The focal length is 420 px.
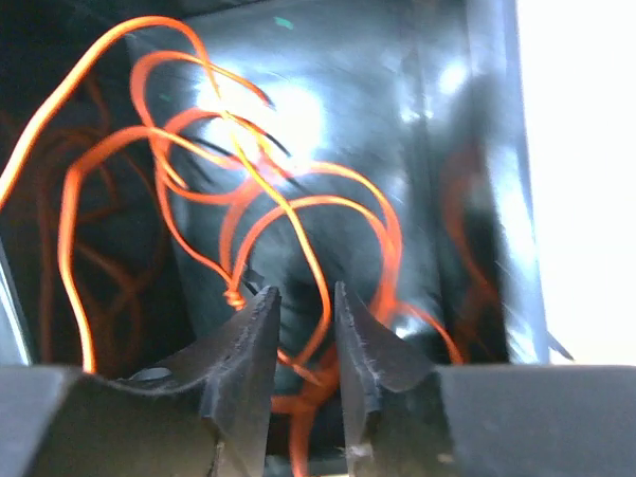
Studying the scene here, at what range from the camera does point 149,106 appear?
15.7 centimetres

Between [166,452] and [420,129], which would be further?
[420,129]

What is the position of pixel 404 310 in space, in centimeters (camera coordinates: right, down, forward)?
(3.4, 2.8, 16.2)

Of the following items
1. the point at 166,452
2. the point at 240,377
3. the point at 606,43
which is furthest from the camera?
the point at 606,43

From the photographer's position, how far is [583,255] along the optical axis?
0.158m

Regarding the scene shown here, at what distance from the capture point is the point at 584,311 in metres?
0.162

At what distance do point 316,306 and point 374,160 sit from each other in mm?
61

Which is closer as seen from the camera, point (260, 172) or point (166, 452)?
point (166, 452)

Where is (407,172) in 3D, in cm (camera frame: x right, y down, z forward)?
(3.3, -2.4, 15.3)

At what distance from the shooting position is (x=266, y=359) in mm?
112

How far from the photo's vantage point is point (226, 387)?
7.0cm

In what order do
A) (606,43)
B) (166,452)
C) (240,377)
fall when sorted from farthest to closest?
(606,43), (240,377), (166,452)

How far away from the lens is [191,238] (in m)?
0.166

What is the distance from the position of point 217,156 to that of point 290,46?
4.8 cm

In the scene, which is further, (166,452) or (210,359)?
(210,359)

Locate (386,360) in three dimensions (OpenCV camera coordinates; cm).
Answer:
(1.3, 2.4, 8.1)

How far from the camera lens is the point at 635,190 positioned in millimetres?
152

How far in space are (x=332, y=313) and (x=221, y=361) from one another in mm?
87

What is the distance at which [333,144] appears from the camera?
0.154m

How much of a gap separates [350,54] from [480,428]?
0.462ft

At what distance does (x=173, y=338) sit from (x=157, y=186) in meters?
0.059

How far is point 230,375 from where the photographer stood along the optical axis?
0.073 m

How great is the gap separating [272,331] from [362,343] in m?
0.040
